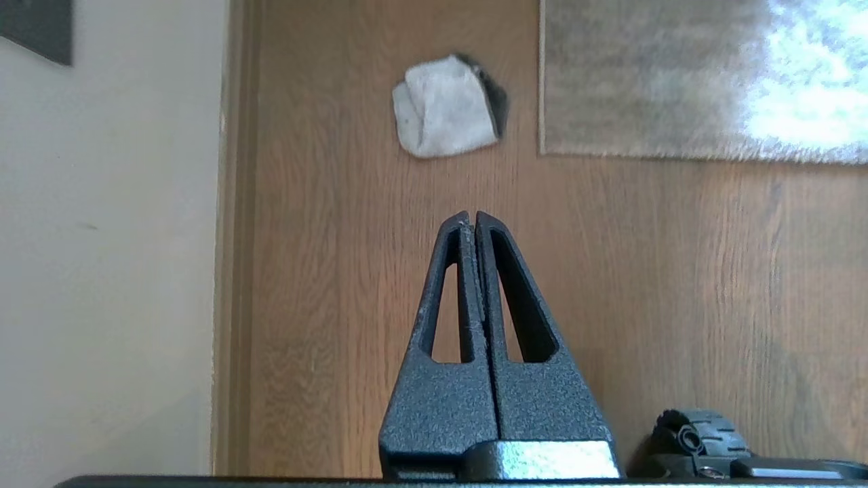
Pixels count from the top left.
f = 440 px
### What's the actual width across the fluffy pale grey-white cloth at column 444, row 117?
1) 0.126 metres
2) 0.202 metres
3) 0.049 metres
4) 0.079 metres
1

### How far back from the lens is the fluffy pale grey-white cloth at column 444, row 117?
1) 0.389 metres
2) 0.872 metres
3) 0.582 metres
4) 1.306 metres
3

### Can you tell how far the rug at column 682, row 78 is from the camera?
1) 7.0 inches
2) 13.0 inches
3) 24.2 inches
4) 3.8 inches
3

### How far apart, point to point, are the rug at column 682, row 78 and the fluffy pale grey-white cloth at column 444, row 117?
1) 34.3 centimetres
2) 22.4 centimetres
1

